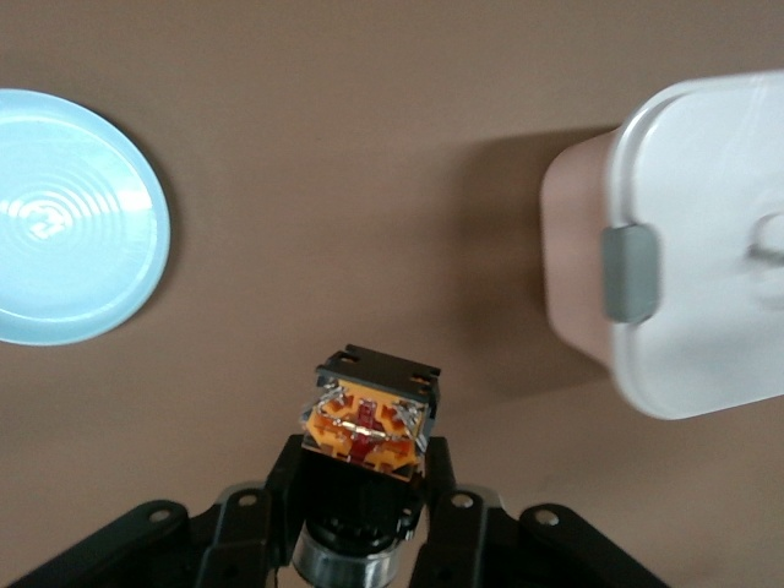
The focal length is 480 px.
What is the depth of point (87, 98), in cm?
35.6
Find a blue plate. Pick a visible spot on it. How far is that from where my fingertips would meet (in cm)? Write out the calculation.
Where the fingertips would meet: pixel (366, 478), depth ≈ 16.4 cm
Blue plate: pixel (60, 233), depth ≈ 36.4 cm
Forward = object depth - fingertip depth = 36.4 - 16.4 = 20.0 cm
Right of the fingertips ≈ -24.9 cm
Down from the fingertips ≈ -11.3 cm
Distance = √(forward² + right² + down²) = √(20.0² + (-24.9)² + (-11.3)²) = 33.9 cm
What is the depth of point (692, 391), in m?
0.344
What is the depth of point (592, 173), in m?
0.338
